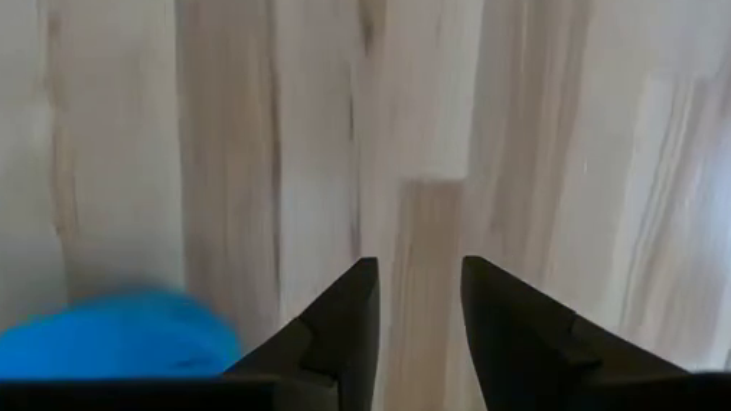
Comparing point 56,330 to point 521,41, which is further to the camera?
point 521,41

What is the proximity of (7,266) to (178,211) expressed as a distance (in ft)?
0.268

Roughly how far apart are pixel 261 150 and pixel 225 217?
37mm

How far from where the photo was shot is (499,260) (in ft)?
0.822

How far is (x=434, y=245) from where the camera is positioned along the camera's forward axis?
24.4 centimetres

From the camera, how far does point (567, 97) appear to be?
0.231m

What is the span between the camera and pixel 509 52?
0.729ft

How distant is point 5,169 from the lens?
0.211m

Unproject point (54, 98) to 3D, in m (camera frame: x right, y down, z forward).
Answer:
(-0.135, -0.047, 0.206)

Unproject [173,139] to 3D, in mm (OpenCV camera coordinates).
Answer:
(-87, -30, 216)

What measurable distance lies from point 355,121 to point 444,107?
0.044m

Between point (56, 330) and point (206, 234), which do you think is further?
point (206, 234)

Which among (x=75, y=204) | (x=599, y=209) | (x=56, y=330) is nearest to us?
(x=56, y=330)

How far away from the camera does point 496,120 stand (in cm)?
23.0

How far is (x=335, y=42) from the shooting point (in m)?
0.212

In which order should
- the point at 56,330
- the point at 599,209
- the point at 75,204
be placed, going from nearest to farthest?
the point at 56,330, the point at 75,204, the point at 599,209

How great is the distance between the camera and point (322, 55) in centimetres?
21.3

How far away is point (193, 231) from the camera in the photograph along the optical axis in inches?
8.97

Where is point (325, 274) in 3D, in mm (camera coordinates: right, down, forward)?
(-20, 35, 241)

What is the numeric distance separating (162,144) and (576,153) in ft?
0.670

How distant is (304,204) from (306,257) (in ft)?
0.091
